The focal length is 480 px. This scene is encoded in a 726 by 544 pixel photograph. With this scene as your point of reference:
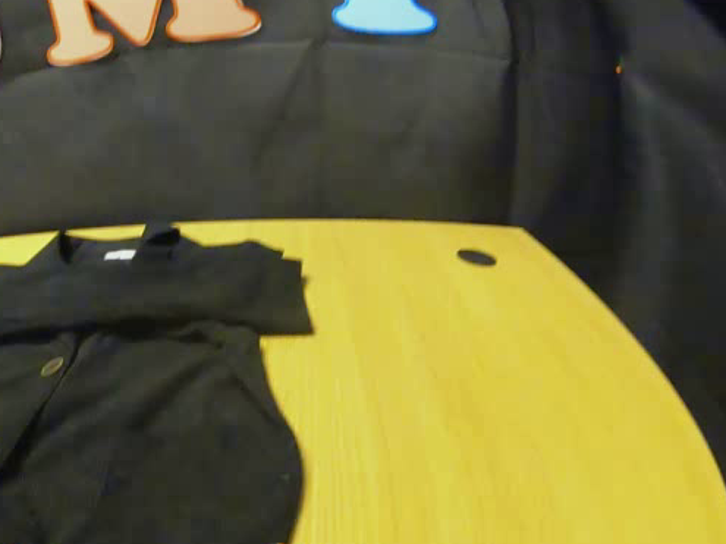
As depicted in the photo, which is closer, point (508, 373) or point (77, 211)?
point (508, 373)

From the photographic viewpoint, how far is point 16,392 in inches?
10.05

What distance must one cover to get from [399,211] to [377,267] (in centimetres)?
25.6

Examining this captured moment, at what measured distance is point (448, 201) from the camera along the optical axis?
0.824 metres

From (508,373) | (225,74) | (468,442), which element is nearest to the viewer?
(468,442)

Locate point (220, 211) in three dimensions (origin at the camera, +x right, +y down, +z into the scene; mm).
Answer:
(-226, -116, 780)

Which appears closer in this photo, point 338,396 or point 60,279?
point 338,396

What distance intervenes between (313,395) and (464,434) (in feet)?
0.369

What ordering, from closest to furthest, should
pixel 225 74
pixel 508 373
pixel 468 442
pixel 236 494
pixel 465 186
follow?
pixel 236 494 → pixel 468 442 → pixel 508 373 → pixel 225 74 → pixel 465 186

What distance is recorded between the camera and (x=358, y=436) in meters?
0.296

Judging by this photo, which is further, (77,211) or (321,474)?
(77,211)

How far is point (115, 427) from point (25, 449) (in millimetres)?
59

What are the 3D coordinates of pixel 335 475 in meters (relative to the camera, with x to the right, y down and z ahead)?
(-0.010, 0.130, 0.260)

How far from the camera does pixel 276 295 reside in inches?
17.57

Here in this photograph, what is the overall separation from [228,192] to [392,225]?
26.7 cm

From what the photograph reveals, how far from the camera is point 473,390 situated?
0.364 metres

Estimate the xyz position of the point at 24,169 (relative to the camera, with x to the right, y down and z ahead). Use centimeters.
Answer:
(-55.2, -24.1, 68.9)

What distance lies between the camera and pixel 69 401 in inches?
10.17

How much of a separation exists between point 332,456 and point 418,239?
491mm

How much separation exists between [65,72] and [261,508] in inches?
30.92

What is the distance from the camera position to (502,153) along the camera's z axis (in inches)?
31.77

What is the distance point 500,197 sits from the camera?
838 millimetres

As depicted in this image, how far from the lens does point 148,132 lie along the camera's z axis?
0.711m
